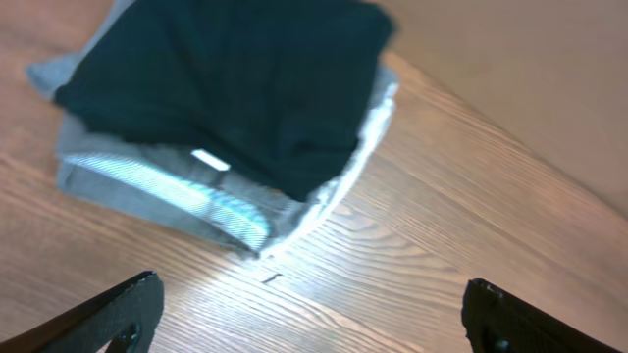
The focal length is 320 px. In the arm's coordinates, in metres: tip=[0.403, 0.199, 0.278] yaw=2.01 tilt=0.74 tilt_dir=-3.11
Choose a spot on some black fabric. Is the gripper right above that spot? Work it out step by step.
Black fabric: at (236, 77)
Where the gripper would land: (226, 256)
Error right in the picture ≈ -0.013 m, ignoring height (the point only appears right of the landing spot because of the viewpoint)
Error up in the picture ≈ 0.141 m
Picture right, in the arm's axes = (cos(yaw), sin(yaw)) = (cos(2.01), sin(2.01)) = (-0.425, 0.905)
Picture up, in the arm's axes = (-sin(yaw), cos(yaw)) = (-0.905, -0.425)
Move = error right × picture right + error up × picture up = -0.013 × (-0.425, 0.905) + 0.141 × (-0.905, -0.425) = (-0.122, -0.072) m
Goal = tip + move = (0.403, 0.199) + (-0.122, -0.072) = (0.281, 0.127) m
Length of the move = √((-0.122)² + (-0.072)²) = 0.142 m
Lined up (within 0.02 m)? 0.142 ≥ 0.02, so no
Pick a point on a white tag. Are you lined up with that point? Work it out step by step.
White tag: at (219, 165)
Where the gripper would land: (226, 256)
Error right in the picture ≈ -0.021 m
Error up in the picture ≈ 0.073 m
Picture right, in the arm's axes = (cos(yaw), sin(yaw)) = (cos(2.01), sin(2.01)) = (-0.425, 0.905)
Picture up, in the arm's axes = (-sin(yaw), cos(yaw)) = (-0.905, -0.425)
Move = error right × picture right + error up × picture up = -0.021 × (-0.425, 0.905) + 0.073 × (-0.905, -0.425) = (-0.057, -0.050) m
Goal = tip + move = (0.403, 0.199) + (-0.057, -0.050) = (0.346, 0.149) m
Length of the move = √((-0.057)² + (-0.050)²) = 0.076 m
Lined up (within 0.02 m)? 0.076 ≥ 0.02, so no
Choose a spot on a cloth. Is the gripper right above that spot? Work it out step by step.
Cloth: at (138, 177)
Where the gripper would land: (226, 256)
Error right in the picture ≈ -0.085 m
Error up in the picture ≈ 0.069 m
Picture right, in the arm's axes = (cos(yaw), sin(yaw)) = (cos(2.01), sin(2.01)) = (-0.425, 0.905)
Picture up, in the arm's axes = (-sin(yaw), cos(yaw)) = (-0.905, -0.425)
Move = error right × picture right + error up × picture up = -0.085 × (-0.425, 0.905) + 0.069 × (-0.905, -0.425) = (-0.026, -0.106) m
Goal = tip + move = (0.403, 0.199) + (-0.026, -0.106) = (0.377, 0.093) m
Length of the move = √((-0.026)² + (-0.106)²) = 0.109 m
Lined up (within 0.02 m)? 0.109 ≥ 0.02, so no
